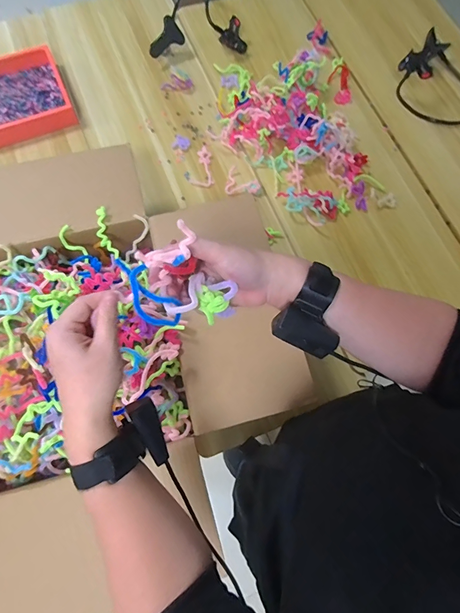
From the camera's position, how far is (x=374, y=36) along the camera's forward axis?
4.202 ft

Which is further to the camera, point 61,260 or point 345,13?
point 345,13

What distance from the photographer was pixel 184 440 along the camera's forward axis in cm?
59.4

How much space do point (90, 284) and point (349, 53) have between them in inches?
51.49

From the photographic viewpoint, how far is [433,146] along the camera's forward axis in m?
1.04

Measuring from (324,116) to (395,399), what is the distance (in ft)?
2.93

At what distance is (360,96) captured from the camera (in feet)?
3.73

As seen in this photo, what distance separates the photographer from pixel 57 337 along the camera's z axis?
13.55 inches

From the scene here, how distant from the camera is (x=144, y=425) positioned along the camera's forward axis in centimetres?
38.4

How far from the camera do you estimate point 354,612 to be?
21.7 centimetres

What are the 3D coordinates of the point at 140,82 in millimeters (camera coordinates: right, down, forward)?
(-287, -721, 1139)

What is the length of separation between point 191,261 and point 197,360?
0.908 feet

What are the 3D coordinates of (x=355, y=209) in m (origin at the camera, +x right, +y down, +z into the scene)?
(0.340, -0.264, 0.960)

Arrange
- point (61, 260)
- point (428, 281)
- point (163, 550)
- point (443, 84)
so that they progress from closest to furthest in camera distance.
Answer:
point (163, 550), point (61, 260), point (428, 281), point (443, 84)

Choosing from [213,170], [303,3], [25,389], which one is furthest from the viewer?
[303,3]

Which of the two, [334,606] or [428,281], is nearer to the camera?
[334,606]

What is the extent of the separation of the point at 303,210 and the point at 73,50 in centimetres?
97.3

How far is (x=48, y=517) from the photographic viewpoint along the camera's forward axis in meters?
0.61

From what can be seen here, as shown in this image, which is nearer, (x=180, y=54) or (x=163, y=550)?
(x=163, y=550)

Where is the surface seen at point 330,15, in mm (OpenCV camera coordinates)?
(384, -1110, 1348)

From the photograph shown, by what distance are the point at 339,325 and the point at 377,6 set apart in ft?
5.15

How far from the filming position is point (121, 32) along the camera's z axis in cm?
121.9

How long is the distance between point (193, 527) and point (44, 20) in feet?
5.26
